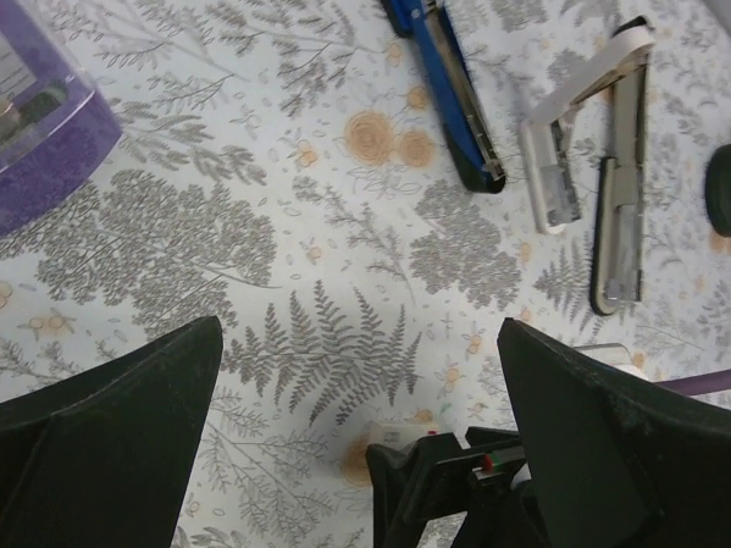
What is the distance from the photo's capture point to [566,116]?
38.3cm

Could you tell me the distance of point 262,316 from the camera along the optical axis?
31.5 centimetres

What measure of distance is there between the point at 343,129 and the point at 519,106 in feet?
0.58

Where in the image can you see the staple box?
[405, 437]

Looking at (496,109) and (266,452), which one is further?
(496,109)

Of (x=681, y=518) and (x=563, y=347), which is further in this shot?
(x=563, y=347)

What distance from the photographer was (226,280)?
0.993ft

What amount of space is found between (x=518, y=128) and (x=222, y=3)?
10.14 inches

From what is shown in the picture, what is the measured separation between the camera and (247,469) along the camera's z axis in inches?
12.32

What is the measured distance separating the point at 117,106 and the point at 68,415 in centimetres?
24.6

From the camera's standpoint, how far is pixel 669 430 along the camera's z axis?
0.225 ft

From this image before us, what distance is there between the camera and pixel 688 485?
0.06m

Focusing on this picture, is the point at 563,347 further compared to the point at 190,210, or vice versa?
the point at 190,210

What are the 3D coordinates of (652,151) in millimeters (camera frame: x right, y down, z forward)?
(311, -132, 514)

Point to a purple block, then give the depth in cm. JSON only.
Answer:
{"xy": [33, 122], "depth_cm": 18.8}

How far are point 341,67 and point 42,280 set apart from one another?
230mm

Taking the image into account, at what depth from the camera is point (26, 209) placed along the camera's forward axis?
0.756 feet

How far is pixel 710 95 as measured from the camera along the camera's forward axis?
0.57 meters

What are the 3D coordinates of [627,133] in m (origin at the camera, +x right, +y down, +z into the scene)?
(0.253, -0.135, 0.458)
